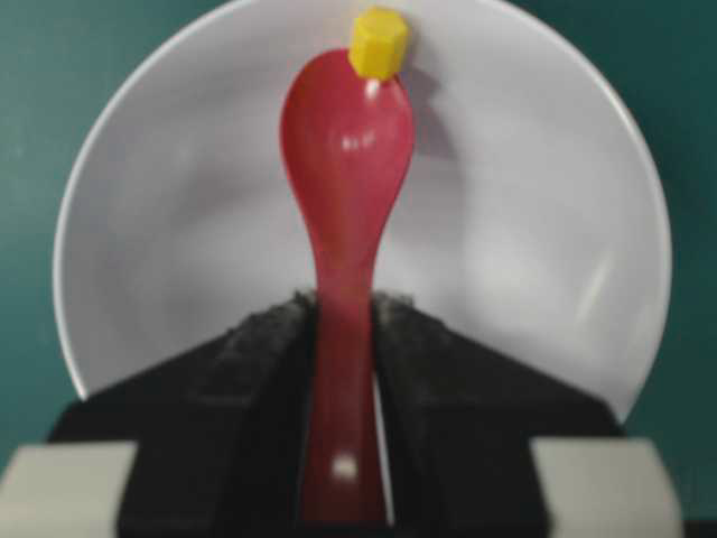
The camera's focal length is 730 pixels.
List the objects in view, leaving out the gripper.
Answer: There is a red spoon, a yellow hexagonal block and a white bowl on a teal surface.
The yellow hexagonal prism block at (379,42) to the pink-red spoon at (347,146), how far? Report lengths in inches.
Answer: Roughly 1.1 inches in a straight line.
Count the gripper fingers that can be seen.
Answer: Two gripper fingers can be seen.
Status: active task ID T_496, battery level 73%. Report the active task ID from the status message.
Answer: T_496
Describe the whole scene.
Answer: A gripper with dark fingers holds a glossy red spoon over a round white bowl. A small yellow hexagonal block is at the tip of the spoon, and the surface around the bowl is dark teal.
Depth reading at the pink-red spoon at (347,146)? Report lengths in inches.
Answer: That's 7.2 inches.
